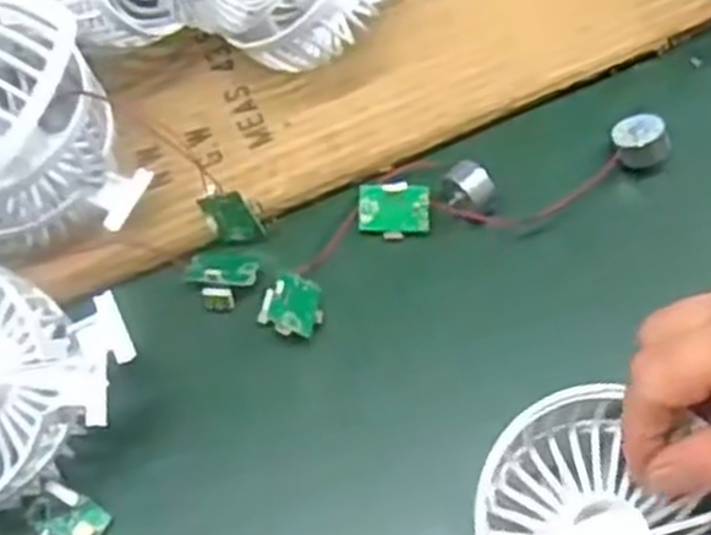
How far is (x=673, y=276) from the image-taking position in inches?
16.49

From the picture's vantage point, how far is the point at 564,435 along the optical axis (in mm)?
344

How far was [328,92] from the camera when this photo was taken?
447 mm

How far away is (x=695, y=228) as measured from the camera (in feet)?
1.388

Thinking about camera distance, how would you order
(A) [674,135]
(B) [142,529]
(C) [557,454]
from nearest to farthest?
(C) [557,454]
(B) [142,529]
(A) [674,135]

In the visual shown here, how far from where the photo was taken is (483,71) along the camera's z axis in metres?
0.451

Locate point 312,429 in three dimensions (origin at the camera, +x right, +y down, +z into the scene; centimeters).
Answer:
(-1.7, 6.5, 40.7)

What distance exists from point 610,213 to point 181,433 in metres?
0.202

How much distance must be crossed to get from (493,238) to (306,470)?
4.86 inches

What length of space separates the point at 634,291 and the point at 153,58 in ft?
0.811

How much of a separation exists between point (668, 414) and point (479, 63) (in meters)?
0.210

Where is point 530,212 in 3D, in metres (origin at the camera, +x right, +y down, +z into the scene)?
(0.076, -0.024, 0.421)

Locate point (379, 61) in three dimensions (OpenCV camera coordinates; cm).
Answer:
(1.1, -9.6, 45.1)

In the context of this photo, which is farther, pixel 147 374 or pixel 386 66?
pixel 386 66

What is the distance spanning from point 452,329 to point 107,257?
0.483ft

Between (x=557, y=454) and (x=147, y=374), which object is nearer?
(x=557, y=454)

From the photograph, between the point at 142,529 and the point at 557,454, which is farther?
the point at 142,529

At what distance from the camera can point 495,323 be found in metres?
0.416

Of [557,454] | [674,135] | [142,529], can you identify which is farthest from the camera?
[674,135]

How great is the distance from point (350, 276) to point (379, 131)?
0.070 metres

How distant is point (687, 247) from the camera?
42.1 centimetres

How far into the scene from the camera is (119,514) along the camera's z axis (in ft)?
1.271

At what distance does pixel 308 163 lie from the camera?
0.436 metres
